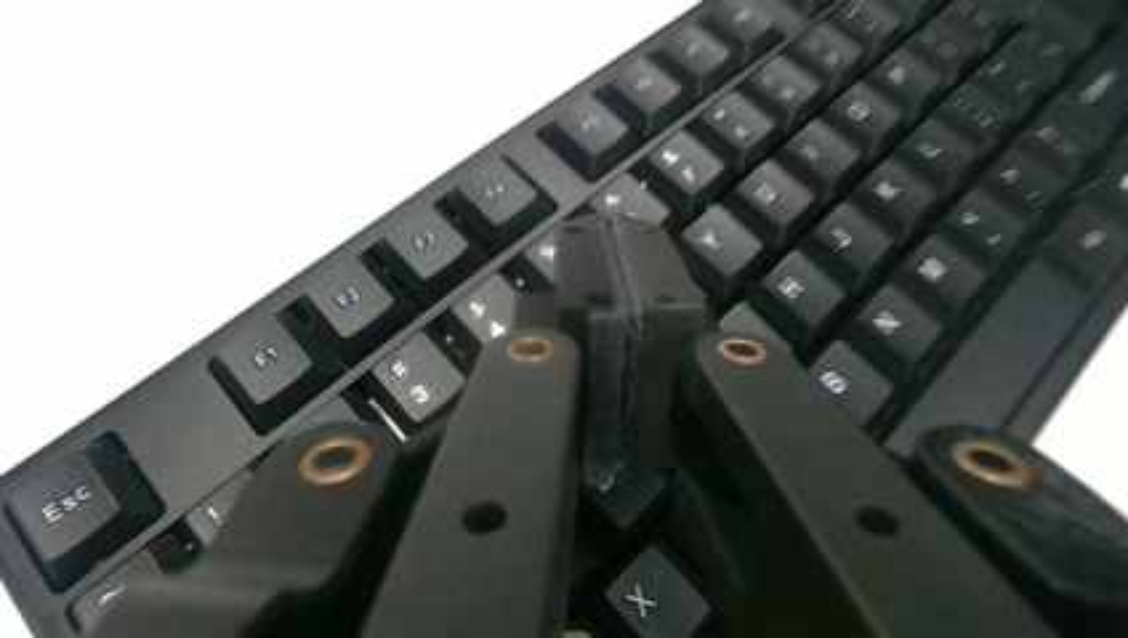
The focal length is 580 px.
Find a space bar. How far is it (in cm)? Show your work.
Position in the image: (972, 394)
Edges: (958, 346), (1024, 396)
Apparent size = sqrt((1024 - 958)^2 + (396 - 346)^2) = 83 px
Physical size: about 1.6 cm
Depth = focal length * physical size / apparent size = 580 * 1.6 / 83 = 11.2 cm
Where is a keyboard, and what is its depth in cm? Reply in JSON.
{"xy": [190, 463], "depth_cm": 10.2}
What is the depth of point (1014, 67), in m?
0.15
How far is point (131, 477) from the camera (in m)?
0.10
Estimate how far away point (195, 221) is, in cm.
14.1
